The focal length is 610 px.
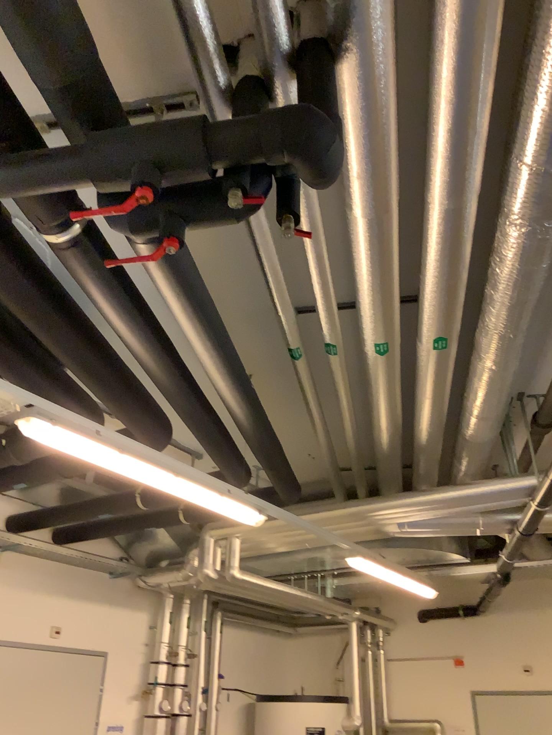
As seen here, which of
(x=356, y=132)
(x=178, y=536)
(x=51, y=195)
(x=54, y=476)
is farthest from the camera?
(x=178, y=536)

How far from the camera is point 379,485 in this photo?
4676 mm

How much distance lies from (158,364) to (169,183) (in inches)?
45.3

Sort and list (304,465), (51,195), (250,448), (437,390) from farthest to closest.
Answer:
(304,465), (437,390), (250,448), (51,195)

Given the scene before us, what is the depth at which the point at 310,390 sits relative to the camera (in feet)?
11.9

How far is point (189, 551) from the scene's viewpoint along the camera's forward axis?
16.4ft

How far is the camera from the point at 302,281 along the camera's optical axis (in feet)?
8.24

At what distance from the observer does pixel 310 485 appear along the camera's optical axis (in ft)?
14.2

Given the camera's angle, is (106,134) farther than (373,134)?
No

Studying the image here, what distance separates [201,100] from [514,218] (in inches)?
44.2

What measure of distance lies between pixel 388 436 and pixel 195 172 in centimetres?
271

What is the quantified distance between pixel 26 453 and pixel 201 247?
60.6 inches

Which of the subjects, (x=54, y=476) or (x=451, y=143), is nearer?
(x=451, y=143)

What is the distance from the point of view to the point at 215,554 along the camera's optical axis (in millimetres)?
4867

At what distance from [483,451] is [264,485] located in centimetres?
145

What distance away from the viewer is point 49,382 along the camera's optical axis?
8.50 feet

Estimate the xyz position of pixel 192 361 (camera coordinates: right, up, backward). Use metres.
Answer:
(-0.32, -0.01, -2.41)

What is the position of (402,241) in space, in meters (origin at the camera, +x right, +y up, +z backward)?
(0.55, 0.51, -2.62)

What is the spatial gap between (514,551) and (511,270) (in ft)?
9.91

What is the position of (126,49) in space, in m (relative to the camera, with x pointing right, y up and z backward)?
(-0.45, 0.95, -1.88)

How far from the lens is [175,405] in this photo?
265 cm

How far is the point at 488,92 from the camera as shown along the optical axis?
5.54ft

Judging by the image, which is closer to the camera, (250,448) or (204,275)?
(204,275)
